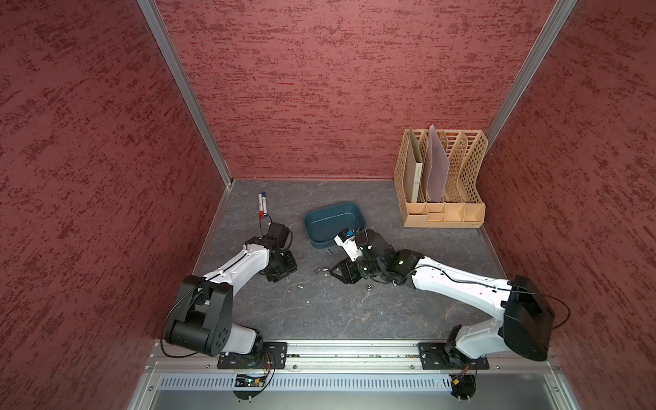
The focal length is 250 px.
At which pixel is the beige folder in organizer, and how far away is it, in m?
(414, 162), 0.880 m
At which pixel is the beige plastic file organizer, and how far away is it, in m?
(464, 207), 1.021 m
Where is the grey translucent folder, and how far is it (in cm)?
(436, 174), 105.0 cm
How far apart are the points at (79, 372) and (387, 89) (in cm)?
115.3
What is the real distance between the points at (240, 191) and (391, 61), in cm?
84.9
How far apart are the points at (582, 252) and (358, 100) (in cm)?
83.1
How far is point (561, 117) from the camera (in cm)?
74.3
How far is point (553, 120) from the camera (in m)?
0.772
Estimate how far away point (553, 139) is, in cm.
76.8
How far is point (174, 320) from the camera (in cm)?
43.8
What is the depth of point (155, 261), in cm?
77.2
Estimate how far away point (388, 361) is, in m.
0.746
